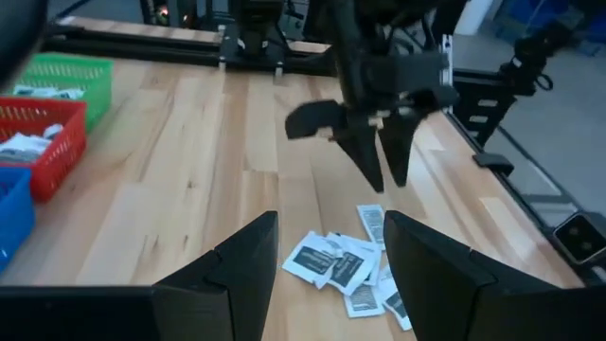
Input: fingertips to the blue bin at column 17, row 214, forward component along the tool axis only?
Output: 129 millimetres.
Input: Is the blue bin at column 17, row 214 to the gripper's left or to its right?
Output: Left.
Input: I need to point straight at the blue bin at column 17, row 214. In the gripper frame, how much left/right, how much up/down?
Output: 250 millimetres to the left, then 63 millimetres down.
